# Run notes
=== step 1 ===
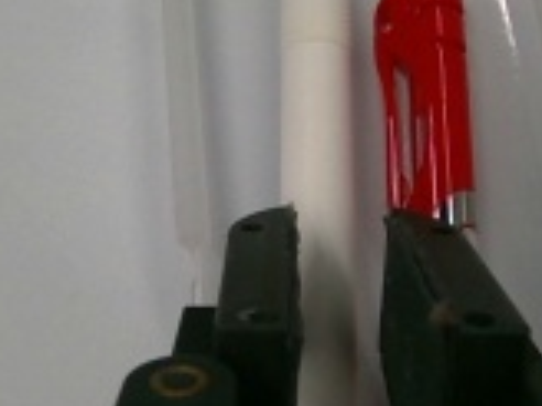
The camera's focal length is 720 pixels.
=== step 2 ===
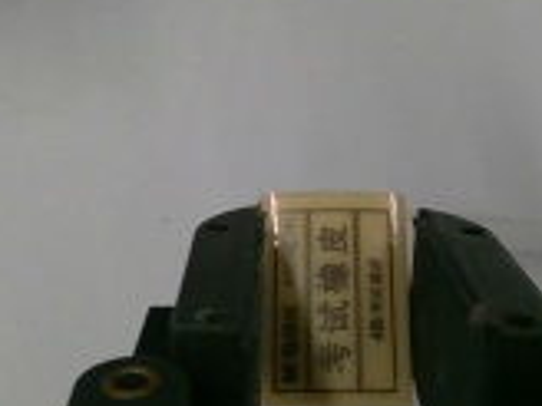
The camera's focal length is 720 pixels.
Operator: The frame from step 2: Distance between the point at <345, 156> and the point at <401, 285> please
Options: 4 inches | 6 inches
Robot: 4 inches
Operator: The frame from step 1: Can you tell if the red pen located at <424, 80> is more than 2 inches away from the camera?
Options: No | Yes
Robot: Yes
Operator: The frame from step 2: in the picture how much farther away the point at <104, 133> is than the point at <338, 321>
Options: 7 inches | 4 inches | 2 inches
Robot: 4 inches
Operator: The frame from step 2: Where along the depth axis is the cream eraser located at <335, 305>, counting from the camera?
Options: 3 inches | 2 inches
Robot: 3 inches
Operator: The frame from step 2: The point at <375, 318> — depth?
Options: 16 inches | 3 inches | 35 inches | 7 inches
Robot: 3 inches
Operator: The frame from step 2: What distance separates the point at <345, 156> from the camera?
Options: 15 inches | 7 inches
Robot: 7 inches
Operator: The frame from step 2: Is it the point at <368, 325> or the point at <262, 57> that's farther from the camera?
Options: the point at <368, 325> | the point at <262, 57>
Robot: the point at <262, 57>
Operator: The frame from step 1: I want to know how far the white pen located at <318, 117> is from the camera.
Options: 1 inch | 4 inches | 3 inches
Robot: 4 inches
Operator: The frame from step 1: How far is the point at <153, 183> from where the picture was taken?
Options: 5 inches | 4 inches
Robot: 5 inches
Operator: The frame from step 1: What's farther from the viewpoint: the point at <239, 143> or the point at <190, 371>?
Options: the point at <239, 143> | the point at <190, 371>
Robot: the point at <239, 143>
